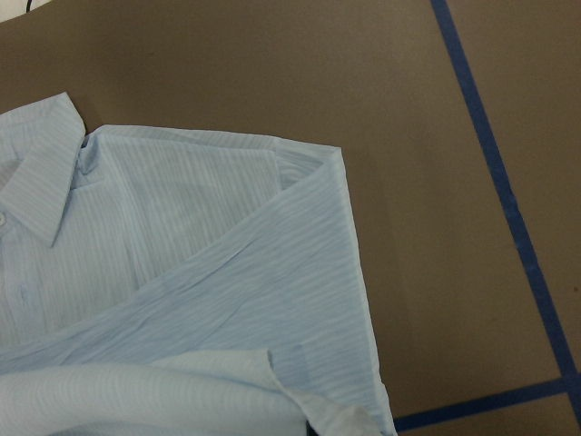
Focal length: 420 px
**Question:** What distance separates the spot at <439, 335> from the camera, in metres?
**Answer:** It's about 0.289 metres away.

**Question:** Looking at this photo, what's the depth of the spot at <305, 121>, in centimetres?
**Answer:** About 31.4 centimetres from the camera.

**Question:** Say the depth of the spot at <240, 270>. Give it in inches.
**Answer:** 12.5 inches, roughly.

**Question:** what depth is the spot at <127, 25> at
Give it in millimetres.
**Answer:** Maybe 345 millimetres.

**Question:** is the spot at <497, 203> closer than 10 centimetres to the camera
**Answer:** No.

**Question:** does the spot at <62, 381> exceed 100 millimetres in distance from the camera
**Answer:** Yes.

